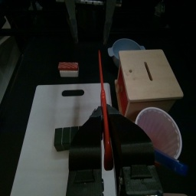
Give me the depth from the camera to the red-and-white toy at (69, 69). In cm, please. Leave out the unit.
45.4
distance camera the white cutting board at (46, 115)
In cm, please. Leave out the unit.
39.3
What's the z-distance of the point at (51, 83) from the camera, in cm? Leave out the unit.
45.5
